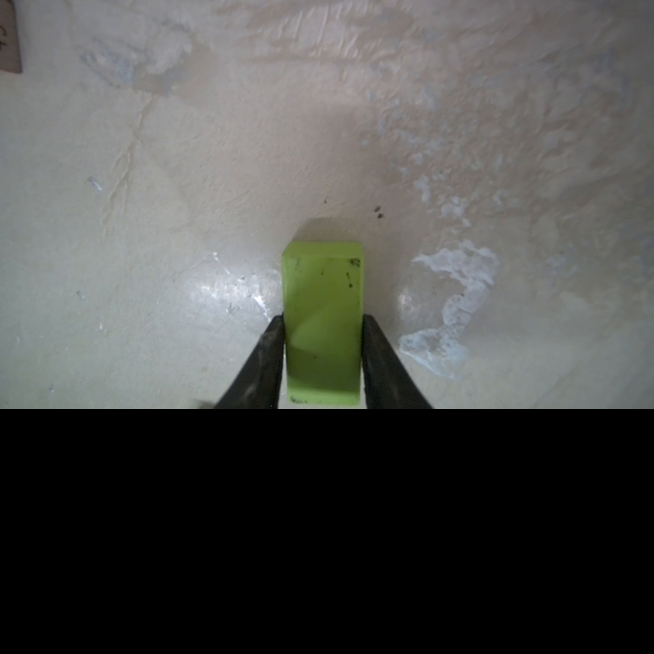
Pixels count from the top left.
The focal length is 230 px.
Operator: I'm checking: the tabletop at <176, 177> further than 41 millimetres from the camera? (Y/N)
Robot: Y
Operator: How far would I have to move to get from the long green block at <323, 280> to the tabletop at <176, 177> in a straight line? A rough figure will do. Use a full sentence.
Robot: The Euclidean distance from the long green block at <323, 280> to the tabletop at <176, 177> measures 73 millimetres.
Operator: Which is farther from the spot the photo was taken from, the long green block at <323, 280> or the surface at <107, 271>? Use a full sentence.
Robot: From the camera's viewpoint, the farther of the long green block at <323, 280> and the surface at <107, 271> is the surface at <107, 271>.
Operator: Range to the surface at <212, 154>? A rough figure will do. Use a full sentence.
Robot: From where the picture was taken, the surface at <212, 154> is about 94 millimetres away.
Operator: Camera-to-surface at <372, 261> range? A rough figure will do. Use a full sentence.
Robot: In this image, the depth of the surface at <372, 261> is roughly 97 millimetres.
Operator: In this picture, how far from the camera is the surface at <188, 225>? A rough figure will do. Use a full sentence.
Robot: From where the picture was taken, the surface at <188, 225> is about 101 millimetres away.
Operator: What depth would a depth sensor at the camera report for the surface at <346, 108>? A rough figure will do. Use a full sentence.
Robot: The surface at <346, 108> has a depth from the camera of 88 millimetres.
